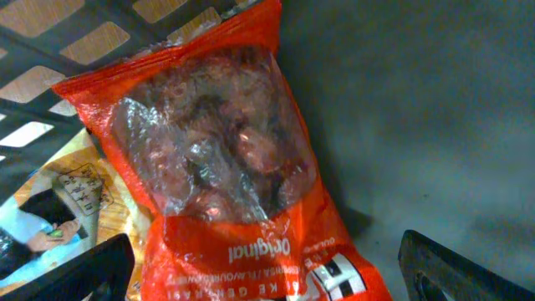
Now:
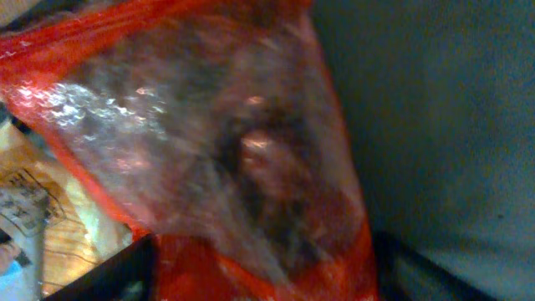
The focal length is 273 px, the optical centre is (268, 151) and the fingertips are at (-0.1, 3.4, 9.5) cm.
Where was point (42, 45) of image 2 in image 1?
[106, 78]
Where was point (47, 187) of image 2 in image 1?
[103, 178]
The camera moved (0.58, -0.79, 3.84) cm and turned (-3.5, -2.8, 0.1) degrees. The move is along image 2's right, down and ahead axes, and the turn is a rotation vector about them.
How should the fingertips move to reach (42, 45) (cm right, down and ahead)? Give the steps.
Same point in image 1: (106, 78)
Lens distortion: small
Without the rotation = (106, 78) rotated by (3.5, 2.8, -0.1) degrees = (121, 62)
Disparity in x = 121 − 42 = 79 px
Pixels from centre = 121 − 268 = -147 px
Depth = (focal length × move right − pixels from centre × move ahead) ÷ disparity = (273 × 0.58 − (-147) × 3.84) ÷ 79 = (158.34 − (-564.48)) ÷ 79 = 722.82 ÷ 79 = 9.1 cm
Right of the camera = (x − centre x) × depth ÷ focal length = (42 − 268) × 9.1 ÷ 273 = -7.5 cm
Down from the camera = (y − centre y) × depth ÷ focal length = (45 − 151) × 9.1 ÷ 273 = -3.5 cm
From the fingertips = (right, down, depth) − fingertips = (-7.5, -3.5, 9.1) − (-0.1, 3.4, 9.5) = (-7.4, -6.9, -0.4) cm
Between the fingers? no
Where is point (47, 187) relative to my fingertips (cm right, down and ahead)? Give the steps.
Same point in image 1: (103, 178)
Lens distortion: small
Without the rotation = (103, 178) rotated by (3.5, 2.8, -0.1) degrees = (121, 161)
Disparity in x = 121 − 47 = 74 px
Pixels from centre = 121 − 268 = -147 px
Depth = (focal length × move right − pixels from centre × move ahead) ÷ disparity = (273 × 0.58 − (-147) × 3.84) ÷ 74 = (158.34 − (-564.48)) ÷ 74 = 722.82 ÷ 74 = 9.8 cm
Right of the camera = (x − centre x) × depth ÷ focal length = (47 − 268) × 9.8 ÷ 273 = -7.9 cm
Down from the camera = (y − centre y) × depth ÷ focal length = (187 − 151) × 9.8 ÷ 273 = 1.3 cm
From the fingertips = (right, down, depth) − fingertips = (-7.9, 1.3, 9.8) − (-0.1, 3.4, 9.5) = (-7.8, -2.1, 0.3) cm
Between the fingers? no
